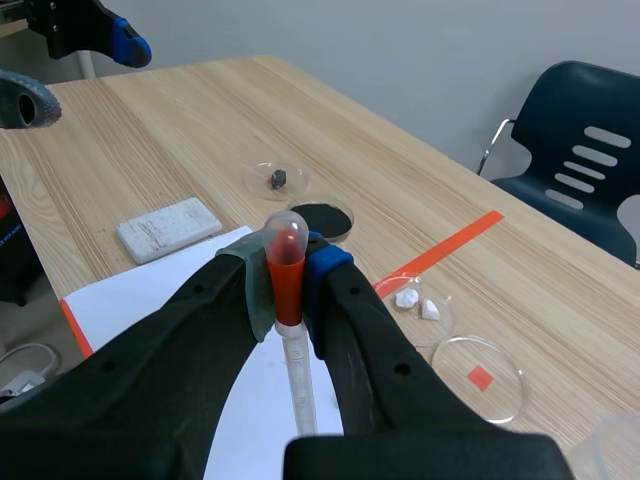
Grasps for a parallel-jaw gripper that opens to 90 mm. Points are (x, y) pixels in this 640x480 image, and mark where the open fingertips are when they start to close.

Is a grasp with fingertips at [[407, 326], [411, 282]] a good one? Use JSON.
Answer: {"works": true}

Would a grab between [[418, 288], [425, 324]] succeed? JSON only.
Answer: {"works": false, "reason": "slips"}

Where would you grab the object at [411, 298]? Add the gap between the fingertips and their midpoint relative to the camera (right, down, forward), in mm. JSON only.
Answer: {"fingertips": [[404, 280], [406, 326]], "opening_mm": 65, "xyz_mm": [87, 72, 432]}

